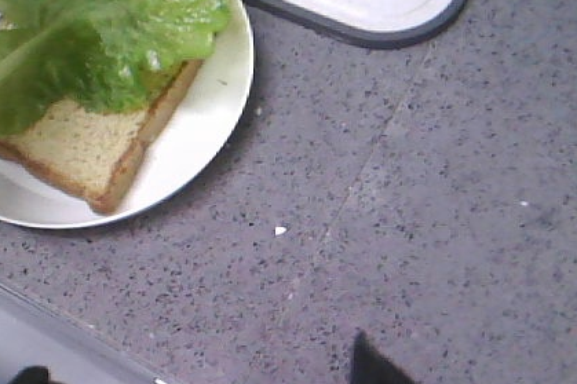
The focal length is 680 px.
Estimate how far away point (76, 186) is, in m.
0.33
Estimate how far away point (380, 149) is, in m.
0.34
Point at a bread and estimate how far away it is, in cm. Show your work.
Pixel: (88, 154)
Endpoints: (83, 108), (114, 210)
Size in the image = √((114 - 83)² + (210 - 108)²) = 107 px
Real size ≈ 5.5 cm
Distance = focal length × real size / size in the image = 680 × 5.5 / 107 = 35.0 cm
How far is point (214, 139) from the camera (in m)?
0.34
